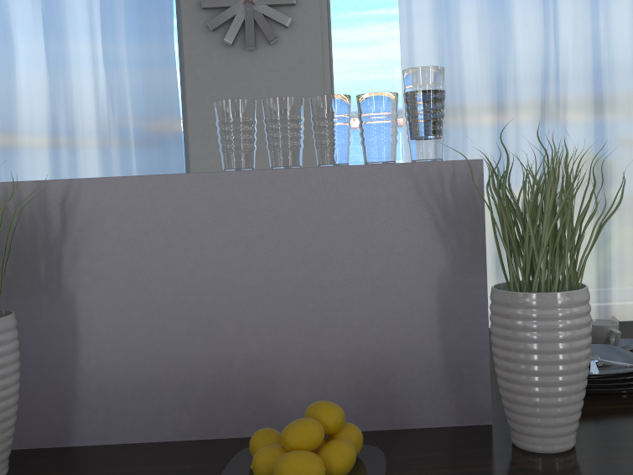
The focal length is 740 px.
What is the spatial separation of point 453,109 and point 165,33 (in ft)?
5.40

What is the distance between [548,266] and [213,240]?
1.74 feet

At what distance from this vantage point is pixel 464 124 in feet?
13.7

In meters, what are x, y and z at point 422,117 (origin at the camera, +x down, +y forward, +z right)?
(-0.20, 1.24, 0.18)

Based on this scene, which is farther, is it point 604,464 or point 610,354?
point 610,354

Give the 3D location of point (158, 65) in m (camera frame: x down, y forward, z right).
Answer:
(-0.94, 4.08, -0.87)

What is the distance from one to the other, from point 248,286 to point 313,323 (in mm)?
125

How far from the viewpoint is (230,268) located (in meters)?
1.23

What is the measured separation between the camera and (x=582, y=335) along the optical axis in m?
1.08

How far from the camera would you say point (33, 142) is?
4132 mm

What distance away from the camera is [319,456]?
1014 mm

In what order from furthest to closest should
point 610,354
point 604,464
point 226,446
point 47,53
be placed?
point 47,53, point 610,354, point 226,446, point 604,464

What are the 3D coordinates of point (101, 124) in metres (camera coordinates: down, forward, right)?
(-0.62, 4.09, -1.19)

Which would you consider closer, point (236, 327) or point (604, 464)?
point (604, 464)

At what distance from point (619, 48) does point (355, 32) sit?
1.48 m

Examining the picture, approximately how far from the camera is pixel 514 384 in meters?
1.11

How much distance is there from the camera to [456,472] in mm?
1060

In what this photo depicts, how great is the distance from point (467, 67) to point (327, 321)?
3217 mm

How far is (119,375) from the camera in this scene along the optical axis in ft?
4.07

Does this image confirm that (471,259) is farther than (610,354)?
No

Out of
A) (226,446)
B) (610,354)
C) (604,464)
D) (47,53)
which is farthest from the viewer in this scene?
(47,53)

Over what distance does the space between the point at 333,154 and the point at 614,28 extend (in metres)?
3.50

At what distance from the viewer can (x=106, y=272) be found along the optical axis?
1.23m
